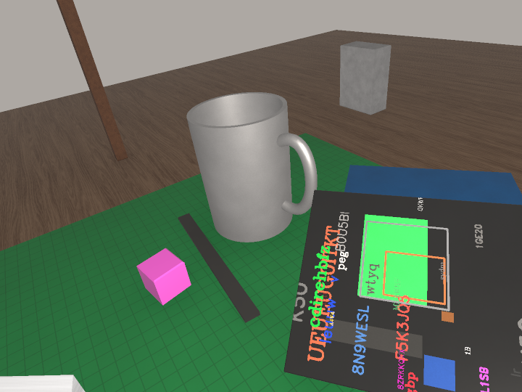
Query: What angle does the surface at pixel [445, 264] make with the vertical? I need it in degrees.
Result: 61°
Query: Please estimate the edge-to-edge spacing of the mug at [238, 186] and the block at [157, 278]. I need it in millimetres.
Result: 56mm
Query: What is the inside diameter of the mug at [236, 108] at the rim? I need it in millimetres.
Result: 77mm
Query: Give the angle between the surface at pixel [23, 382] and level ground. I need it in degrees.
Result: 42°
